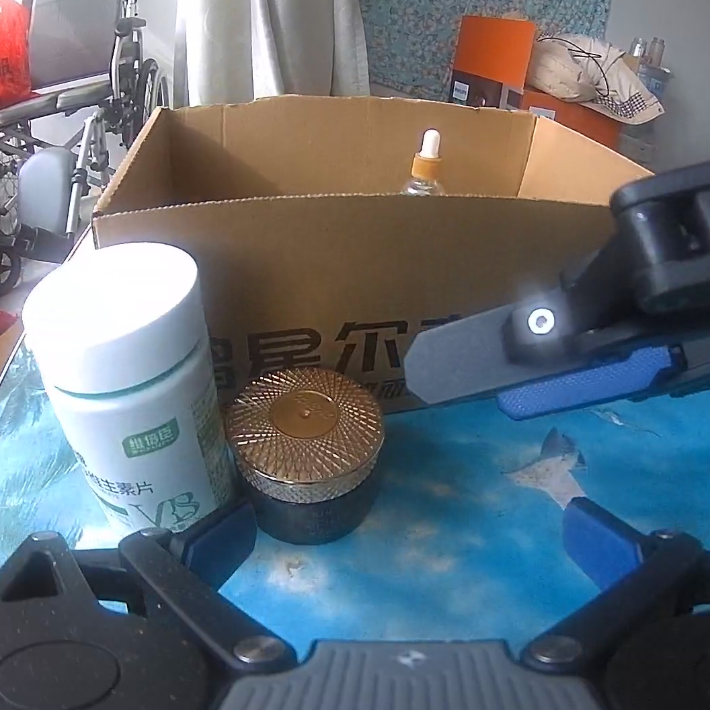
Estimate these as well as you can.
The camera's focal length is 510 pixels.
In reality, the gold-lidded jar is 5.3 cm wide.
